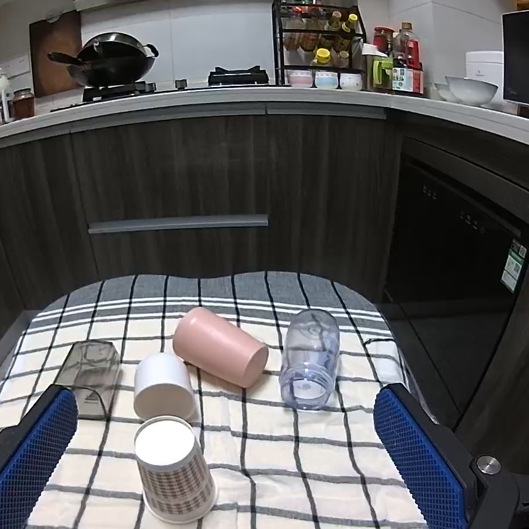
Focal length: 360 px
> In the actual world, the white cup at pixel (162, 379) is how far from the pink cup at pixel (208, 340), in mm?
My estimate is 88 millimetres.
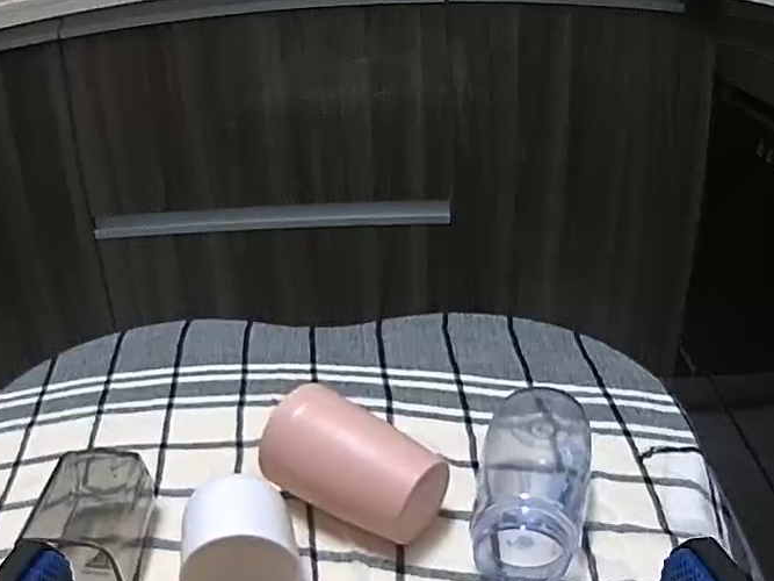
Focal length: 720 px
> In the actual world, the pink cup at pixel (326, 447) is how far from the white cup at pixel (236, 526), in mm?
My estimate is 88 millimetres.
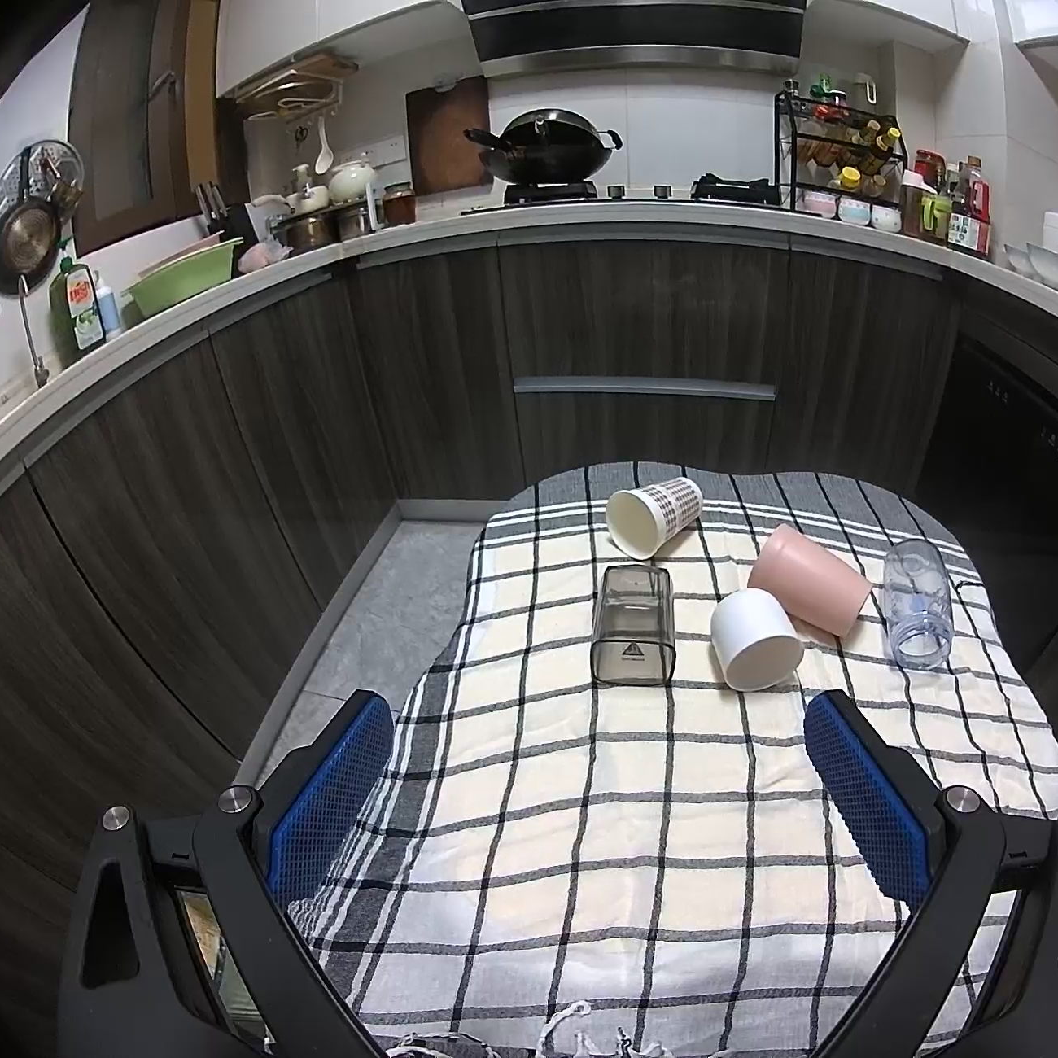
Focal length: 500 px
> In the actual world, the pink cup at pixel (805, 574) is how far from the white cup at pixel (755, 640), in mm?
My estimate is 102 millimetres.
